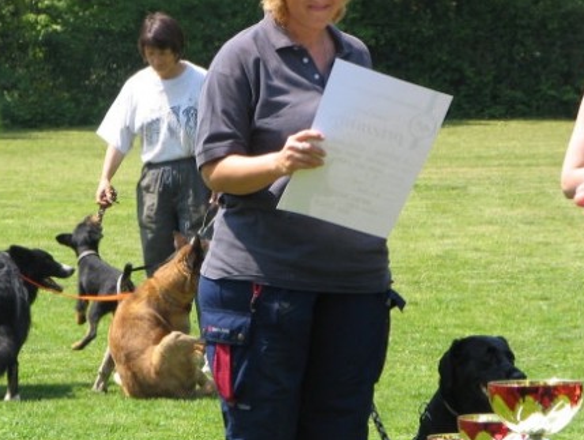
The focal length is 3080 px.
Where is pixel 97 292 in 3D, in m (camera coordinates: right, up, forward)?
(-1.20, -0.44, 18.95)

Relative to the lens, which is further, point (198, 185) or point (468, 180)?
point (468, 180)

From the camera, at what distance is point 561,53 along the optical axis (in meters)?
75.9

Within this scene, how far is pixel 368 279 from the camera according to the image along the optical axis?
7.81m

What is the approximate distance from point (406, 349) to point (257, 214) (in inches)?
409

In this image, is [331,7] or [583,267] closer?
[331,7]

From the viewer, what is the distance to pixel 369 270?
25.6ft

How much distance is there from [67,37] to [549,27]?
1206 cm

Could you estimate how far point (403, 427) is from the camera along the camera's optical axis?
1389cm

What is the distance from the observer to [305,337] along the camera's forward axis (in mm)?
7793

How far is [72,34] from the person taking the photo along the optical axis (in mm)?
72992

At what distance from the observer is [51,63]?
242 feet

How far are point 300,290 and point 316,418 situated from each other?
1.70ft

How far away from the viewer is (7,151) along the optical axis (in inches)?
2073

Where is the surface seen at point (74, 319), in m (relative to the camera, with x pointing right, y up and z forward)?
(-1.47, -0.67, 20.79)

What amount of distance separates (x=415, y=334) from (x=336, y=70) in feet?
39.2

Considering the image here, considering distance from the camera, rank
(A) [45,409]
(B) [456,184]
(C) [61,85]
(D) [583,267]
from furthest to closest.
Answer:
1. (C) [61,85]
2. (B) [456,184]
3. (D) [583,267]
4. (A) [45,409]

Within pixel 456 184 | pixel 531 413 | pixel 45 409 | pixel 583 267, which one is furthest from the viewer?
pixel 456 184

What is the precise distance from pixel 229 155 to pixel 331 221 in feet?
0.99

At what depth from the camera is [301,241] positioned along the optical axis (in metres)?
7.66

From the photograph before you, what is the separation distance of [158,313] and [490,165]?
30.1m

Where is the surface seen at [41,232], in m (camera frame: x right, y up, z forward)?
(-2.46, -0.12, 30.27)

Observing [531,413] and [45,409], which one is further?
[45,409]
